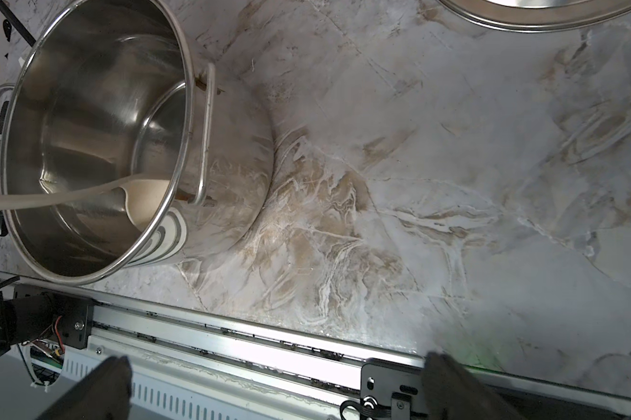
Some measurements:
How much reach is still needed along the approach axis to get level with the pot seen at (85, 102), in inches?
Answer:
About 13.8 inches.
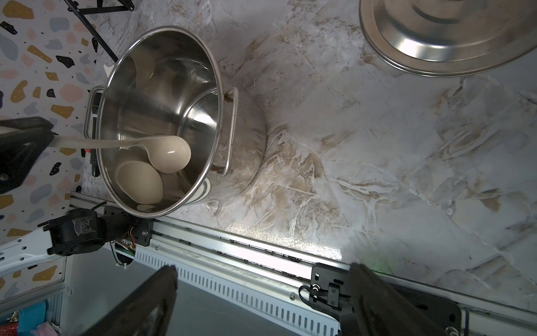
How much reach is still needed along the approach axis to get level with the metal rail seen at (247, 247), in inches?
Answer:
About 8.5 inches.
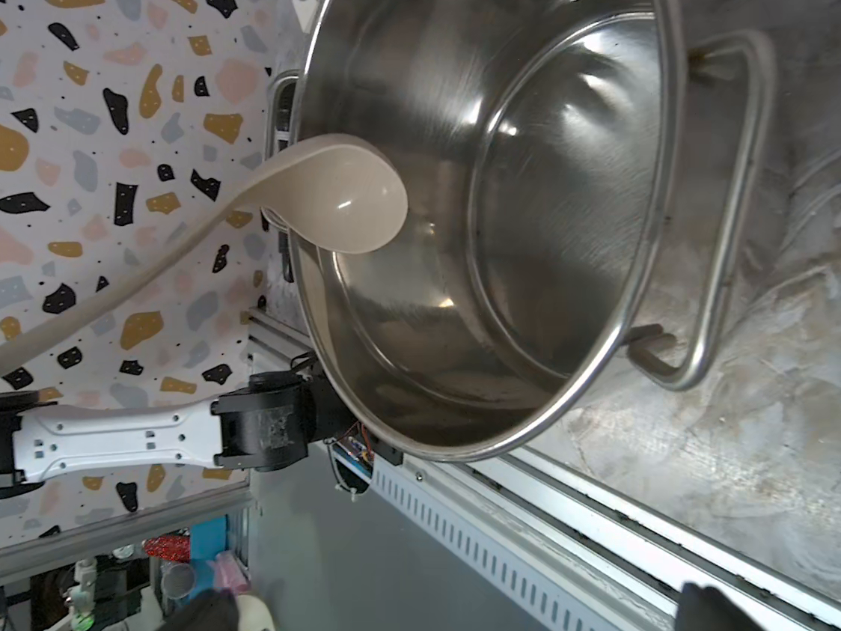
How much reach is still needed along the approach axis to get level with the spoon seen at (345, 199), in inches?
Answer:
About 8.8 inches.
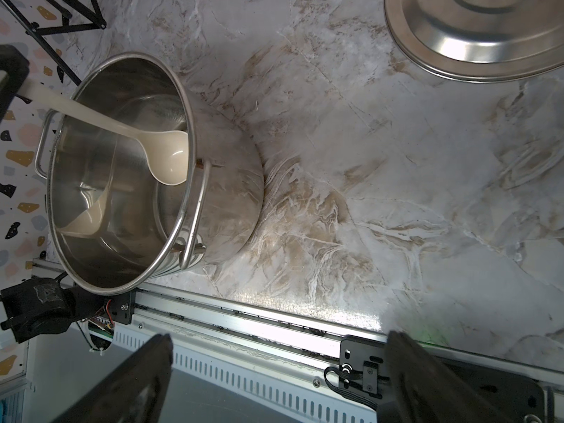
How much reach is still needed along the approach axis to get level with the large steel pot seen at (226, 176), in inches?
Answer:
About 7.7 inches.
